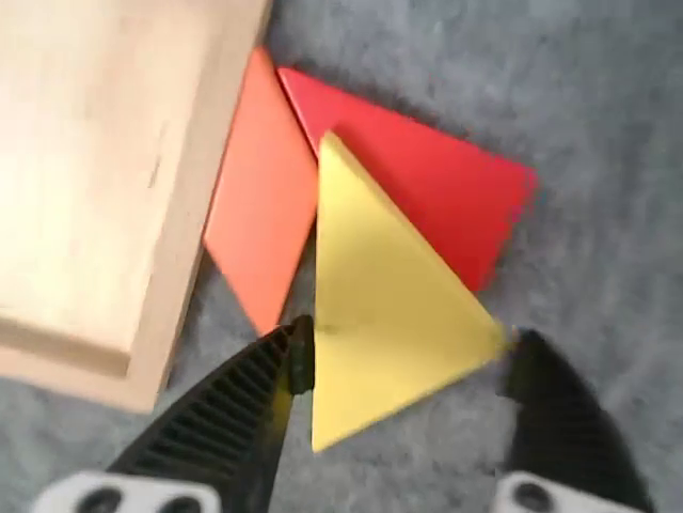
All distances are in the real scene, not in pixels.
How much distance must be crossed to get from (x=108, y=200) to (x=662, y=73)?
15.1cm

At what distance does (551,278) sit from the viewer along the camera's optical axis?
0.14 meters

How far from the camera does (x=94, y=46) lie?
0.12 metres

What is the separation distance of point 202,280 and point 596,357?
12.5cm

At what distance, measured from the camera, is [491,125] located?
13.1cm

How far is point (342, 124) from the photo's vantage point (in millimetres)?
120

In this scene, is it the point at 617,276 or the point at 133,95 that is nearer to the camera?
the point at 133,95

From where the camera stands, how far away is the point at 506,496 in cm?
7.2

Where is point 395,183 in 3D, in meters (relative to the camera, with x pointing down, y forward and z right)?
(-0.017, 0.125, 0.015)

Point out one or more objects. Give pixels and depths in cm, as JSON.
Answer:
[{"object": "yellow triangle", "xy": [384, 309], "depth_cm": 12.6}]

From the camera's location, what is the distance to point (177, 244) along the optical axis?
130 mm

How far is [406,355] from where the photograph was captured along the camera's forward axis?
130 mm

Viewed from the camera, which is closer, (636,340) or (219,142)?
(219,142)

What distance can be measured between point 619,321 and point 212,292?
0.12m

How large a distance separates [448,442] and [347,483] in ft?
0.12

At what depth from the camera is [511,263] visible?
0.14m

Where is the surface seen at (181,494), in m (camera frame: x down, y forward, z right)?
(0.036, 0.072, -0.023)

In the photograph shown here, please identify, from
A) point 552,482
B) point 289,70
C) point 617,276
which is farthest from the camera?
point 617,276
